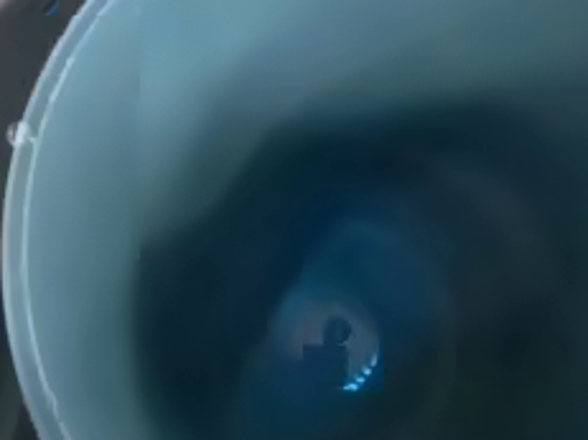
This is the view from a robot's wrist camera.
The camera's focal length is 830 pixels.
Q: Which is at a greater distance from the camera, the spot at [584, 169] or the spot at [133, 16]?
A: spot at [584, 169]
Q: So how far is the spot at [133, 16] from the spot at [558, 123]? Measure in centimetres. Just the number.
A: 5.3
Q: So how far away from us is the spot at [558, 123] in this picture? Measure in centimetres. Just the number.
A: 9.9
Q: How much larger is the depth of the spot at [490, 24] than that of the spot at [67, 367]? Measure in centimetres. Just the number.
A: 2.1
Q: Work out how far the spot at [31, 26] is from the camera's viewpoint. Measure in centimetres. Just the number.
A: 27.5
